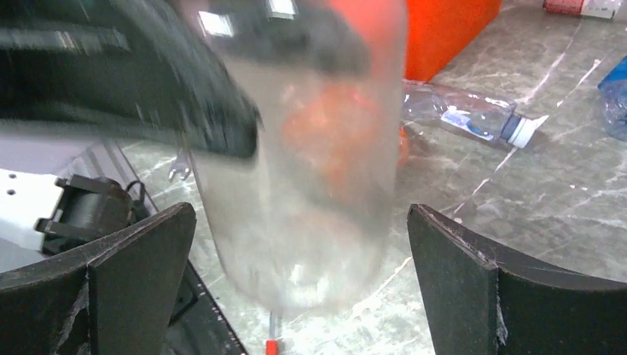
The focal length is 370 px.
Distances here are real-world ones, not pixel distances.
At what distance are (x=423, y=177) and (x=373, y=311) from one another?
0.163 metres

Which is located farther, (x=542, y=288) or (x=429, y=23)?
(x=429, y=23)

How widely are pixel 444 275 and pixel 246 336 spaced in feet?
1.108

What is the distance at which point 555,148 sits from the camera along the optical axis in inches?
16.14

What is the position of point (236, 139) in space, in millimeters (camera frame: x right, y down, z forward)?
(-18, -9, 85)

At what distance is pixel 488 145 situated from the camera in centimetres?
43.6

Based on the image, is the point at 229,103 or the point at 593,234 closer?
the point at 229,103

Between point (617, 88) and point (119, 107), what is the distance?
1.563 feet

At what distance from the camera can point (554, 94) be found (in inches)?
17.64

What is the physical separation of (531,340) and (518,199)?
372 mm

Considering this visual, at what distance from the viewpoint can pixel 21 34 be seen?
0.299 feet

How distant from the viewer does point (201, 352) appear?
0.397 meters

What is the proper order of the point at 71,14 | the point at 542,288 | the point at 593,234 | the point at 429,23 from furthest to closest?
the point at 429,23 > the point at 593,234 > the point at 71,14 > the point at 542,288

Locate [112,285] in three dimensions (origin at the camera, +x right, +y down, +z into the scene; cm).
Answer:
(-5.0, 2.7, 9.2)

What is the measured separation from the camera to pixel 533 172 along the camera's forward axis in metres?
0.402

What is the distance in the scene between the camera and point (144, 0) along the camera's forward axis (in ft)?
0.247

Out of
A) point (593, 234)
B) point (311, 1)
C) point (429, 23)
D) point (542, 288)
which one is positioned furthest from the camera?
point (429, 23)

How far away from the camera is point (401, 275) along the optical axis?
0.384 meters

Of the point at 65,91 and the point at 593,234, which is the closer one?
the point at 65,91

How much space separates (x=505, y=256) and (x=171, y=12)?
95mm

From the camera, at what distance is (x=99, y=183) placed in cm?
38.5

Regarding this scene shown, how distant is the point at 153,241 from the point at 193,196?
428 mm

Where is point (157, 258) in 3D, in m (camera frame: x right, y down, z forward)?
(-0.049, 0.026, 0.117)
